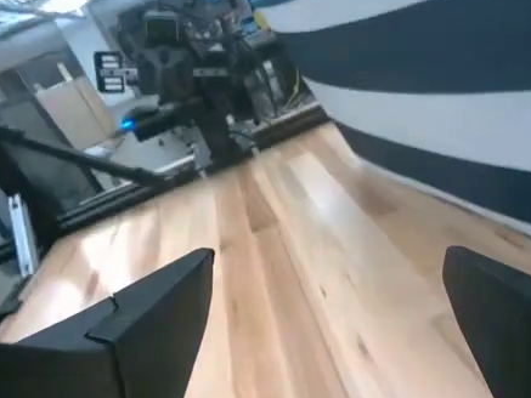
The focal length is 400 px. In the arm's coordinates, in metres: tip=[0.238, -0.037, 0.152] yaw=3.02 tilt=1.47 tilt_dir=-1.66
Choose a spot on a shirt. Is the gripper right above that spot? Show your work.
Shirt: pixel (479, 83)
Spot straight below the gripper: below the picture
Error right in the picture ≈ 0.102 m
Error up in the picture ≈ 0.152 m
Picture right, in the arm's axes = (cos(yaw), sin(yaw)) = (cos(3.02), sin(3.02)) = (-0.993, 0.121)
Picture up, in the arm's axes = (-sin(yaw), cos(yaw)) = (-0.121, -0.993)
Move = error right * picture right + error up * picture up = 0.102 * (-0.993, 0.121) + 0.152 * (-0.121, -0.993) = (-0.120, -0.139) m
New position = tip + move = (0.238, -0.037) + (-0.120, -0.139) = (0.118, -0.176) m
Distance to move = sqrt((-0.120)^2 + (-0.139)^2) = 0.184 m
Lined up (within 0.02 m)? 0.184 >= 0.02, so no
